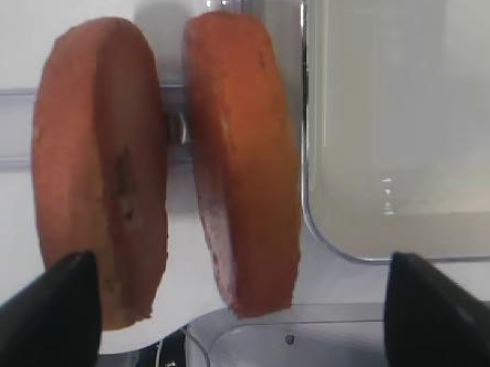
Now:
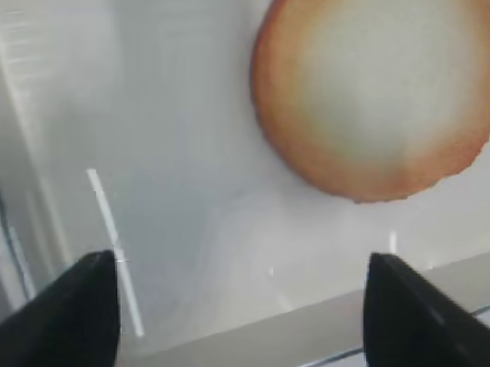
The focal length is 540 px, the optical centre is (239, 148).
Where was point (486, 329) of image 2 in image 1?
on the gripper
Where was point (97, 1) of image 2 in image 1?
out of view
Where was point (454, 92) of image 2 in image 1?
out of view
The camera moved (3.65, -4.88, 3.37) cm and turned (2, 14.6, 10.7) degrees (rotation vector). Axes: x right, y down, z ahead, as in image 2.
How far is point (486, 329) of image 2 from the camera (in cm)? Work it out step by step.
Match in image 1: it moves with the camera, so can't triangulate
Depth ≈ 8.5 cm
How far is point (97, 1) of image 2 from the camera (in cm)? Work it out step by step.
Match in image 1: out of view, so can't triangulate
Depth ≈ 17.2 cm
